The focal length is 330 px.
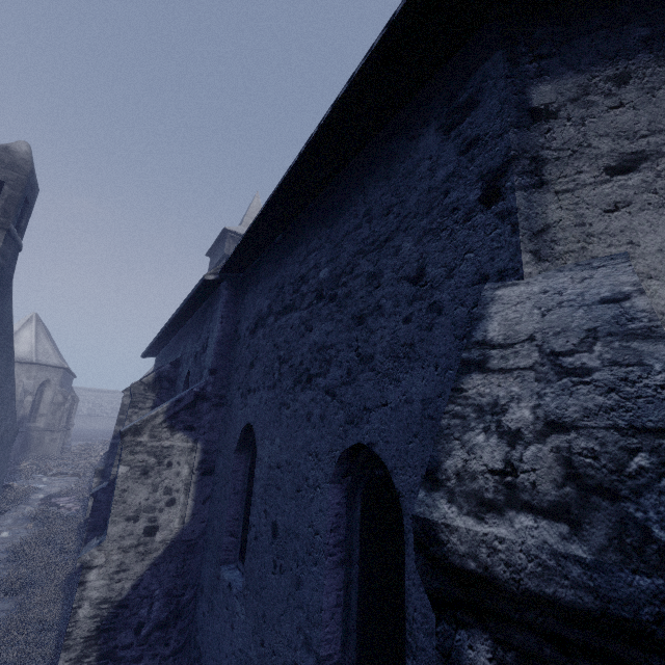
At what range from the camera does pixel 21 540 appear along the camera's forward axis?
989 cm

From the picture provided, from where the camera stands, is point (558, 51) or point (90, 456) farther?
point (90, 456)

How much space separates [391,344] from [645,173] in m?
1.86

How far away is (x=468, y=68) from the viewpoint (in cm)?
265

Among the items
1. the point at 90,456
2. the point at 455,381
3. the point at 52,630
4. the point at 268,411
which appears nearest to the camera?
the point at 455,381

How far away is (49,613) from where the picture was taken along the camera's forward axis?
6.41 metres

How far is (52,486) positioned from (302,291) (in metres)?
22.2

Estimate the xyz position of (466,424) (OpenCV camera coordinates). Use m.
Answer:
(0.47, 0.32, 1.17)

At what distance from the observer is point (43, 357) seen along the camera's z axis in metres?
28.2

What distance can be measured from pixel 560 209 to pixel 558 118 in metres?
0.66

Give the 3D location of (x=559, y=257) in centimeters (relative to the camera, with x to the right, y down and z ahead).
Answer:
(130, -43, 190)

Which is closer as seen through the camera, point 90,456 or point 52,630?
point 52,630

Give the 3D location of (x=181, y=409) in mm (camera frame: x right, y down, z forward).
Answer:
(-2826, 1447, 6215)

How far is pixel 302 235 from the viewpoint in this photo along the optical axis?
4.85m

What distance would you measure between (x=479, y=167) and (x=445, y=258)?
0.66 metres

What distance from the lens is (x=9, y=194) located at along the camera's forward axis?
10734 millimetres

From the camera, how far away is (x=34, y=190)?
39.5ft

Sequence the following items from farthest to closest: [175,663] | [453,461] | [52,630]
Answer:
[52,630] → [175,663] → [453,461]

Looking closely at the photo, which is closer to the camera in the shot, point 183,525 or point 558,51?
point 558,51

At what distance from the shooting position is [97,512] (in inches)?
337

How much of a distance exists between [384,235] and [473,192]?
0.94 m

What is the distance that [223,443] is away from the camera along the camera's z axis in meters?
6.09

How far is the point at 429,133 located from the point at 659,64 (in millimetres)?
1439
